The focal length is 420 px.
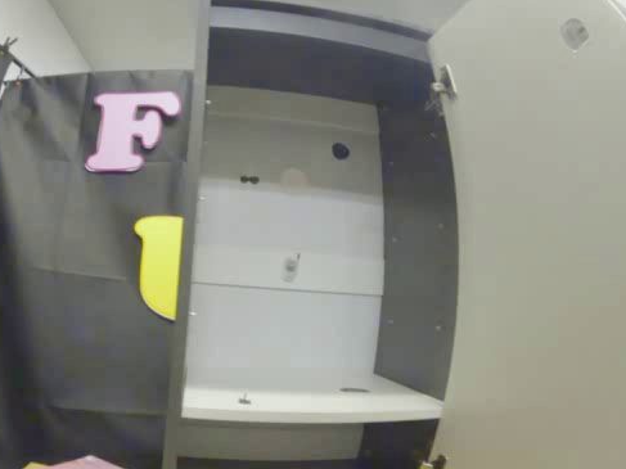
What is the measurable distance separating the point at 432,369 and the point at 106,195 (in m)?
1.030

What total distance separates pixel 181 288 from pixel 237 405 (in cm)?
18.4

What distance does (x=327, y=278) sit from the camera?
2.643ft

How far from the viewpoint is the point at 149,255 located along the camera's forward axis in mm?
1082

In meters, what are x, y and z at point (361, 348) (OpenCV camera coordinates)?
(0.109, 0.254, 0.803)

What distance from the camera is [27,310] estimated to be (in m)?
0.898

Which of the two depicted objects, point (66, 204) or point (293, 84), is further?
point (66, 204)

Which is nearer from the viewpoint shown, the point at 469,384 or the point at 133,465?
the point at 469,384

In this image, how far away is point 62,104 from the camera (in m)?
1.185

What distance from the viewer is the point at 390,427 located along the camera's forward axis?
25.21 inches

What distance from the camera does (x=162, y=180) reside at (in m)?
1.193

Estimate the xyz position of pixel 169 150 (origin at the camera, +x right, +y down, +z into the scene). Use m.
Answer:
(-0.450, -0.318, 1.253)

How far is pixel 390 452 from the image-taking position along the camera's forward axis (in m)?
0.611

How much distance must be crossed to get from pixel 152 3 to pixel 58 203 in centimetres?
228.2

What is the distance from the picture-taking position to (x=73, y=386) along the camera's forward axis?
88.6 cm

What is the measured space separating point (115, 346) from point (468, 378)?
880 mm

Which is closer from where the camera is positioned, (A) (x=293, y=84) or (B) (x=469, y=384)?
(B) (x=469, y=384)

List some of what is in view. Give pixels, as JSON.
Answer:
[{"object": "cabinet door", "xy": [577, 288]}]
